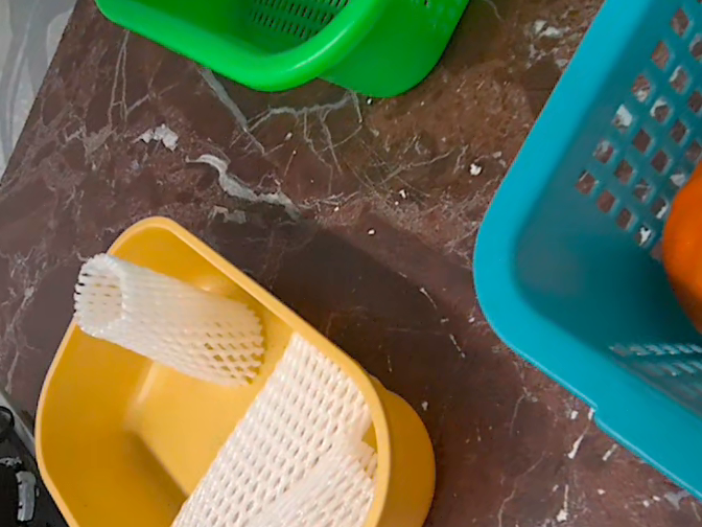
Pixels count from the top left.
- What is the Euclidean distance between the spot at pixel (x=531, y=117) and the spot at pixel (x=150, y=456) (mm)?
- Estimated: 292 mm.
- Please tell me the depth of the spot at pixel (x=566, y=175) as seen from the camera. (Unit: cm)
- Close to 23 cm.
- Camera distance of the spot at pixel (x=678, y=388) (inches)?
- 8 in from the camera.
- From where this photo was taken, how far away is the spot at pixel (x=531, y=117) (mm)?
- I'd estimate 357 mm.
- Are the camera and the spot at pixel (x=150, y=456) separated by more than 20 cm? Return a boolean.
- True
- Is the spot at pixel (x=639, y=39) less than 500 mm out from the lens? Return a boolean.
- True
